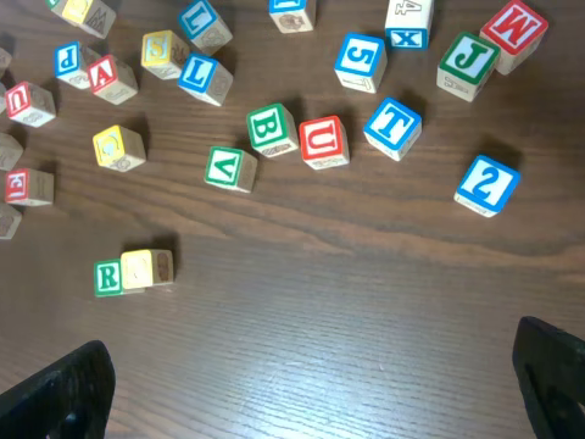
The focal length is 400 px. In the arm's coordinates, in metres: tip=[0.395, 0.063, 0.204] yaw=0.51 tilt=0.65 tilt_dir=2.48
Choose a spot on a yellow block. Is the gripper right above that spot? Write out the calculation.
Yellow block: pixel (159, 40)
Where the gripper would land: (381, 308)
Error right in the image ≈ -0.181 m
Error up in the image ≈ 0.227 m
Image right, in the arm's axes = (cos(yaw), sin(yaw)) = (cos(0.51), sin(0.51)) = (0.873, 0.488)
Image up, in the arm's axes = (-sin(yaw), cos(yaw)) = (-0.488, 0.873)
Move = error right * image right + error up * image up = -0.181 * (0.873, 0.488) + 0.227 * (-0.488, 0.873) = (-0.269, 0.110) m
Goal = tip + move = (0.395, 0.063) + (-0.269, 0.110) = (0.126, 0.173) m
Distance to move = sqrt((-0.269)^2 + 0.110^2) = 0.291 m
Lined up (within 0.02 m)? 0.291 >= 0.02, so no
